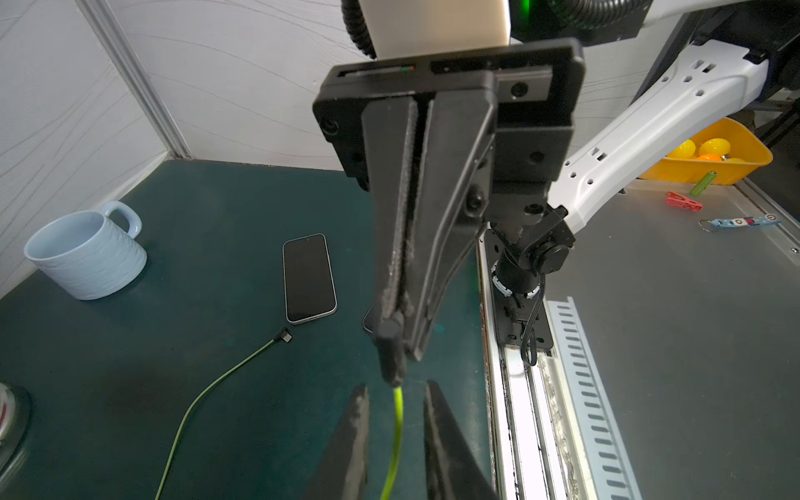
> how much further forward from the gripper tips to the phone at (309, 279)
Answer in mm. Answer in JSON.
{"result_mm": 302}
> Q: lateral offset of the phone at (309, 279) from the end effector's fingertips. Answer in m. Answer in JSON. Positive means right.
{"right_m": -0.134}
